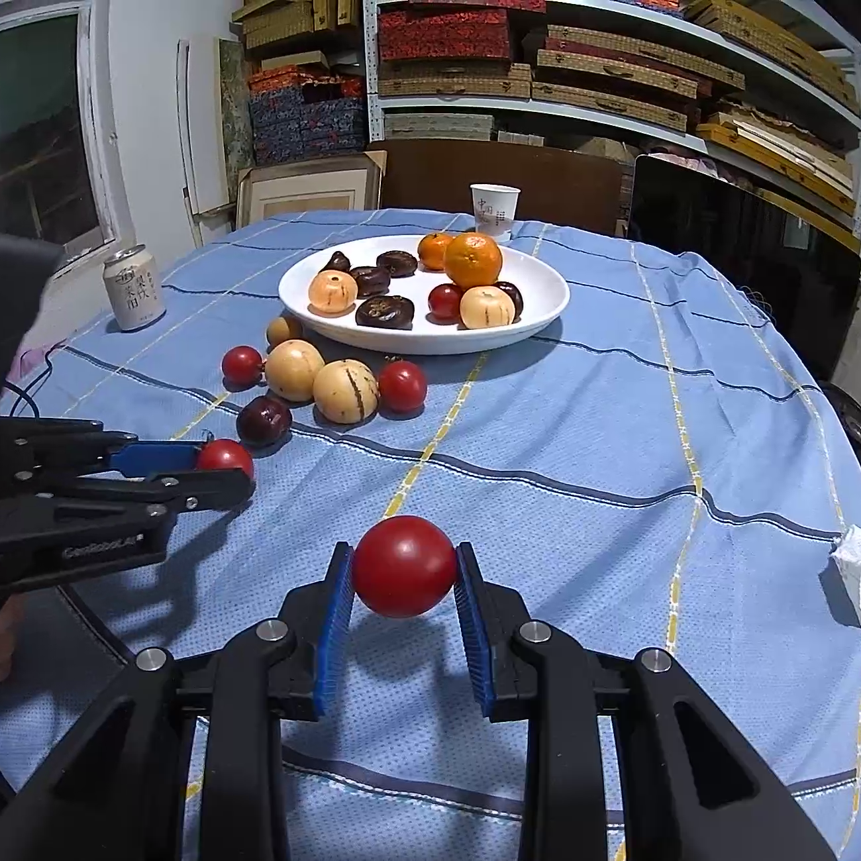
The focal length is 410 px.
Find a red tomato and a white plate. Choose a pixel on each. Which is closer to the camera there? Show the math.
Red tomato: at (404, 566), depth ≈ 10.6 cm
White plate: at (544, 291), depth ≈ 33.8 cm
Depths: 10.6 < 33.8
Closer to the camera: red tomato
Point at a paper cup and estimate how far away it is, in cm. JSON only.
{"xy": [493, 201], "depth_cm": 49.0}
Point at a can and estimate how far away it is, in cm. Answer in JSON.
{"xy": [132, 282], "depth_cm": 33.9}
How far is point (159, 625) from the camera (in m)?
0.146
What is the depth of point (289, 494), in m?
0.204
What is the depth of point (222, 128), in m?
1.161
